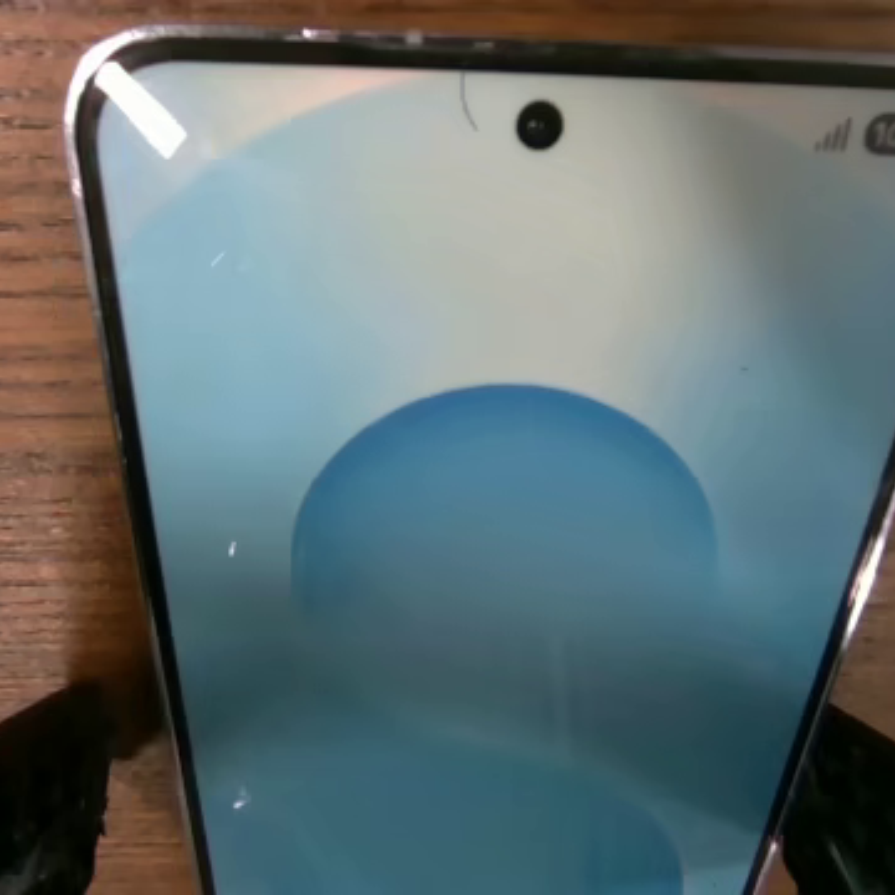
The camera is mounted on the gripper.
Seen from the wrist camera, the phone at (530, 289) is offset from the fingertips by 0.7 cm to the right.
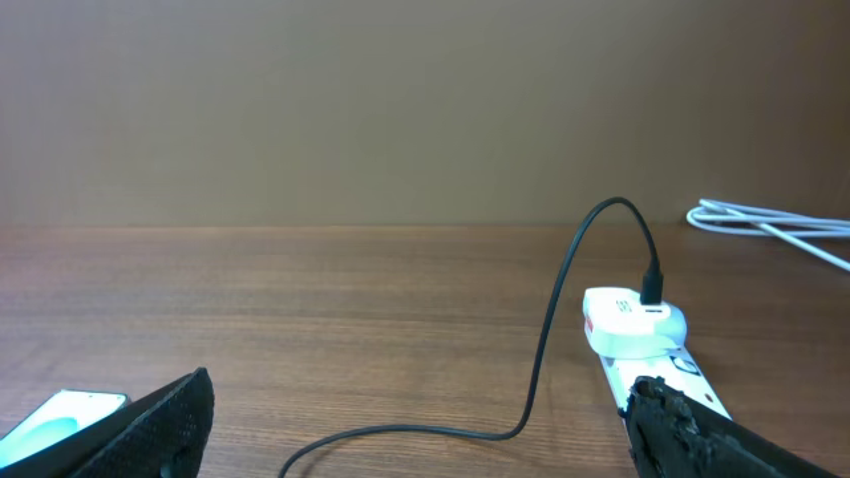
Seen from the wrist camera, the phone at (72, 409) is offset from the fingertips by 27.5 cm to the left.
